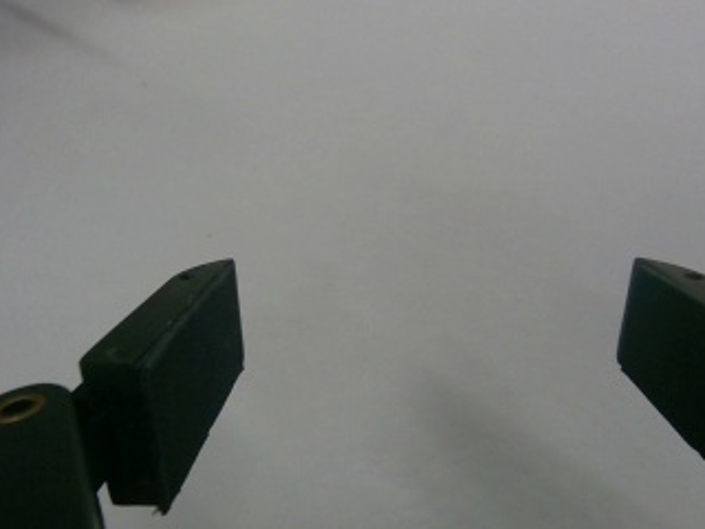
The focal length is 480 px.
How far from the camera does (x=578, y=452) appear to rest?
134 mm

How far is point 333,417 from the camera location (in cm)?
14.8

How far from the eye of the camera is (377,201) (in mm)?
196

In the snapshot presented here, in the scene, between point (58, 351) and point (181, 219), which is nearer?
point (58, 351)

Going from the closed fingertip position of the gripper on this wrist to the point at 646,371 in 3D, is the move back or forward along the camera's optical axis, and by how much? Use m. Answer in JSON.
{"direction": "back", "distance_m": 0.024}

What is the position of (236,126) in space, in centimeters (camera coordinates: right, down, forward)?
(-5.5, -6.6, 23.2)

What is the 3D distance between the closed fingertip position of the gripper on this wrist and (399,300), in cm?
5.7

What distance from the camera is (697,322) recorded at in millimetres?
75

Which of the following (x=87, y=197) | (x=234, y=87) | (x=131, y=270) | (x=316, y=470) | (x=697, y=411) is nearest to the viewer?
(x=697, y=411)

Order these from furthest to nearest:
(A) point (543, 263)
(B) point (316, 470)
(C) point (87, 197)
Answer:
(C) point (87, 197), (A) point (543, 263), (B) point (316, 470)

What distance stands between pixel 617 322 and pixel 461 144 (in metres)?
0.100

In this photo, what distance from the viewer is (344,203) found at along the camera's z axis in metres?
0.196

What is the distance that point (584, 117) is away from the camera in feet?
0.690

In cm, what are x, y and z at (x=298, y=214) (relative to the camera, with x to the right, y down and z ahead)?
(-2.1, -2.0, 19.6)

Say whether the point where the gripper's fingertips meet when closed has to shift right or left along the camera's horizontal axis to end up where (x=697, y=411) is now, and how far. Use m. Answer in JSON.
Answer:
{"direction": "right", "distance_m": 0.041}

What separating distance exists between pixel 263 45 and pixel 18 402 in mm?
247

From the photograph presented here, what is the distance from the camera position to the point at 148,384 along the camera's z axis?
0.067m

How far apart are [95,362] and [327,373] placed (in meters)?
0.097

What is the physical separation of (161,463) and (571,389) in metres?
0.121

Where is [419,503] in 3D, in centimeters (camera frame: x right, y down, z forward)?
(1.9, 6.7, 13.1)

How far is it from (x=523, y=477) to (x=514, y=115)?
0.156m

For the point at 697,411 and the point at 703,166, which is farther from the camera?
the point at 703,166

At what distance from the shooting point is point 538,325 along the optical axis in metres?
0.157

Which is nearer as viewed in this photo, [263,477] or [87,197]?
[263,477]

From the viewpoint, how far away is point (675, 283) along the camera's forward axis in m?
0.081

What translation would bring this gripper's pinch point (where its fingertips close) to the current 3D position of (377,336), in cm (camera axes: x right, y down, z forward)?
(-0.8, 1.6, 5.0)

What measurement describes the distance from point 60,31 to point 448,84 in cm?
24.0
